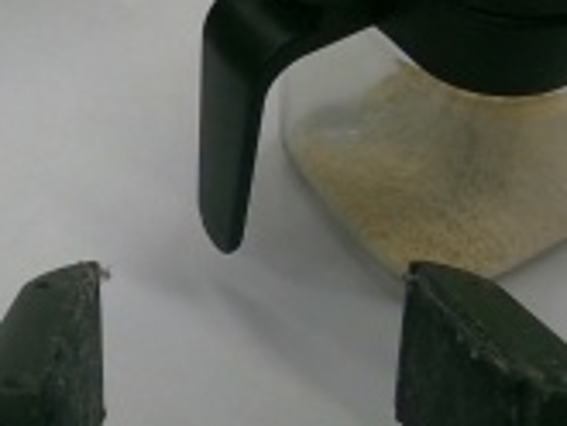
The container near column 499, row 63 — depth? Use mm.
123 millimeters

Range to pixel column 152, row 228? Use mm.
191 millimeters

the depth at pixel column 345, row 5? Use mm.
128 millimeters

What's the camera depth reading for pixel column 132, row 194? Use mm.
198 millimeters

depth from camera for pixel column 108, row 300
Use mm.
178 millimeters

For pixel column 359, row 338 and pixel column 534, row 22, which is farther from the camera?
pixel column 359, row 338

